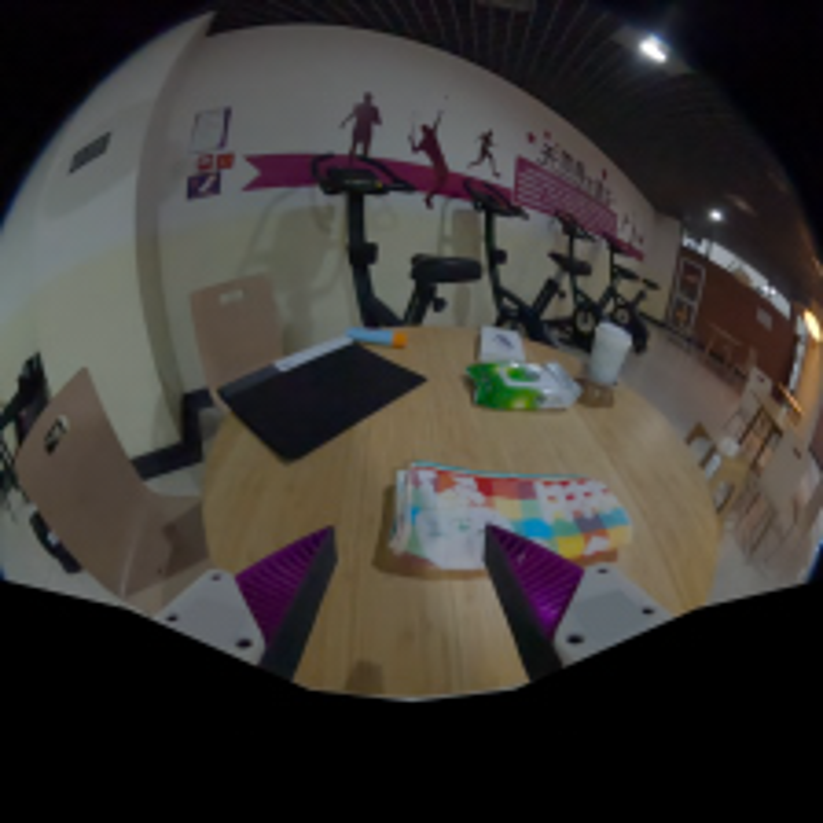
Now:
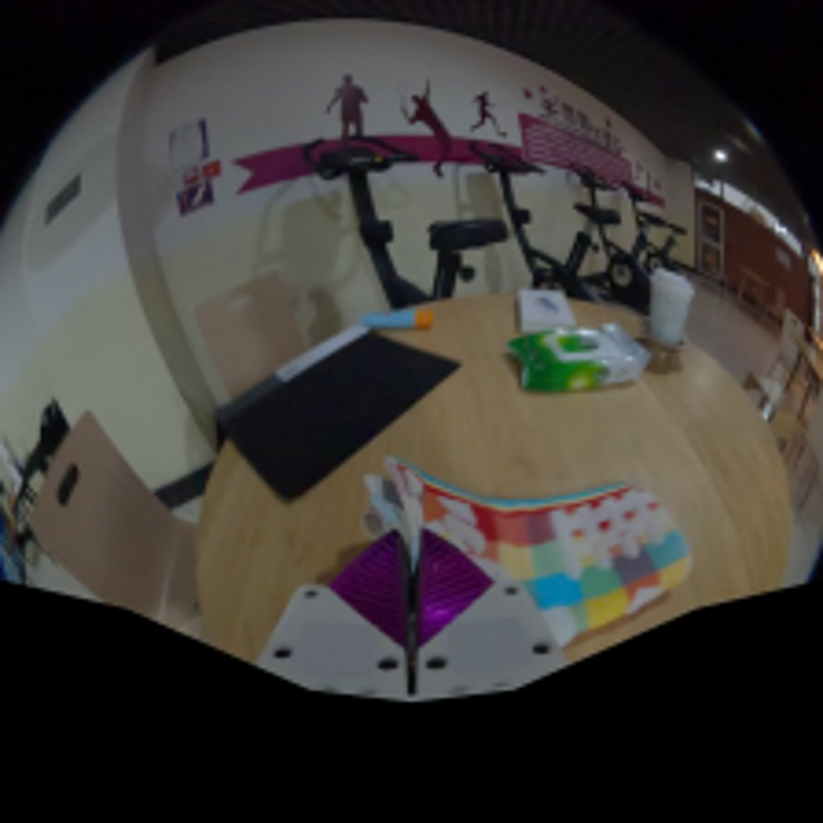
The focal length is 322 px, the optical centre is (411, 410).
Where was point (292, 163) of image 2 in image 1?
[298, 171]
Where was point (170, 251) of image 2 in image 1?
[170, 233]
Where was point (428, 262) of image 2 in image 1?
[405, 289]
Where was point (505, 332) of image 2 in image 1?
[465, 359]
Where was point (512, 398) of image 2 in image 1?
[465, 409]
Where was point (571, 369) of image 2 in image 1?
[514, 393]
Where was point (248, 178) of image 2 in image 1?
[255, 177]
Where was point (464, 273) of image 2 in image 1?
[436, 304]
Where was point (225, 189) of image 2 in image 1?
[233, 183]
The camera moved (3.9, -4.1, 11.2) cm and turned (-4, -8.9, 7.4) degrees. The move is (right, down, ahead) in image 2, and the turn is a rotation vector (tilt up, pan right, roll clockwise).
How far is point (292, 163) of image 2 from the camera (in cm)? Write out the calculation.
Match in image 1: (298, 171)
Lens distortion: too large to triangulate
Estimated depth ≈ 128.1 cm
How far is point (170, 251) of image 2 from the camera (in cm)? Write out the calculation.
Match in image 1: (170, 233)
Lens distortion: too large to triangulate
Estimated depth ≈ 117.4 cm
